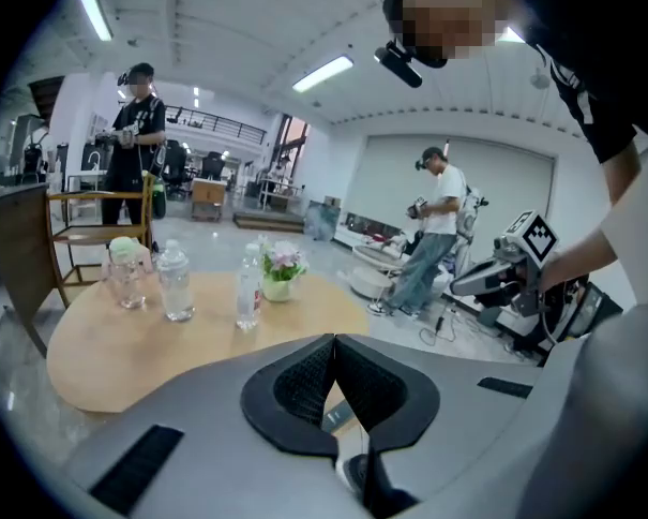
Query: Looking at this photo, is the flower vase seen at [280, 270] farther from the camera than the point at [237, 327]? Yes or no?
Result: Yes
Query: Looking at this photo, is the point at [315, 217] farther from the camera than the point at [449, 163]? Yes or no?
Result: Yes
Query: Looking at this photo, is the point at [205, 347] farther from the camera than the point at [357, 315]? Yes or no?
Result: No
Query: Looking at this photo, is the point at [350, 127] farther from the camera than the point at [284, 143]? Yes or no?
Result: No
